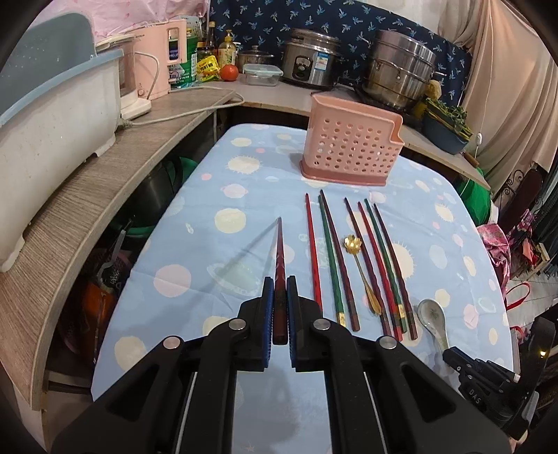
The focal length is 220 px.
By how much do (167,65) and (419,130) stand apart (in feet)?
3.22

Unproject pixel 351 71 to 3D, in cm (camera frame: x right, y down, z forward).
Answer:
(39.3, -84.8, 90.5)

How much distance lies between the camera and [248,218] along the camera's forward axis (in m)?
0.31

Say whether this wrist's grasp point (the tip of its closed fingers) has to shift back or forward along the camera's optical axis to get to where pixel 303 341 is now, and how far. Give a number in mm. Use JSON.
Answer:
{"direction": "back", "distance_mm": 61}

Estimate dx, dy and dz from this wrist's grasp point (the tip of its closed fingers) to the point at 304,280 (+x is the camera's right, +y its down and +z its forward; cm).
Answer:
(3.1, 3.2, 12.8)

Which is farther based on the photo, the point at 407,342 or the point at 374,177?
the point at 374,177

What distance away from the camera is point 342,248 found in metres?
0.30

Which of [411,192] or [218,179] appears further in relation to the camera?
[411,192]

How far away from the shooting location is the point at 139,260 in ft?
0.79

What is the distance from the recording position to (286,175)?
1.288 feet

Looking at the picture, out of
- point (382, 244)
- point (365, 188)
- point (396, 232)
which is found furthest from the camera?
point (365, 188)

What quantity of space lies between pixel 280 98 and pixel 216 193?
1.534 ft

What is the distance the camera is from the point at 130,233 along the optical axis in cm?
44.4

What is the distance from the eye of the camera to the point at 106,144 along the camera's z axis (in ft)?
0.91

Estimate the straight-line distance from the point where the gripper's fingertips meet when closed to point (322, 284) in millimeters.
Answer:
143

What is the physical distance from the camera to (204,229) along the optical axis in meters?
0.29

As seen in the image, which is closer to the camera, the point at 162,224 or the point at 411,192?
the point at 162,224

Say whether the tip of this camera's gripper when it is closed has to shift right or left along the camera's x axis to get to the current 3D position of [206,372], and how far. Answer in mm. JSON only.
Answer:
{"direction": "left", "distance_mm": 20}

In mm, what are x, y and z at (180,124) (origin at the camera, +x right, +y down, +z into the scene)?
(-197, -202, 356)

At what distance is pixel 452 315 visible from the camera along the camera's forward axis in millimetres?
232

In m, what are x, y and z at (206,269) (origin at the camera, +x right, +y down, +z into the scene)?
(-0.090, 0.052, 0.250)

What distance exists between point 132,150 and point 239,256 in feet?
0.86

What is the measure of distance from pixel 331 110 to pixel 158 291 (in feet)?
1.16

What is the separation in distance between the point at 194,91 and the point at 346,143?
1.614 feet

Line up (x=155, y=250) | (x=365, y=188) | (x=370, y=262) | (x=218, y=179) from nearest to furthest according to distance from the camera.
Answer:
(x=155, y=250) → (x=370, y=262) → (x=218, y=179) → (x=365, y=188)

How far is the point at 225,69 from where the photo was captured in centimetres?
67.5

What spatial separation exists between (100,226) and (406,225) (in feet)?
1.55
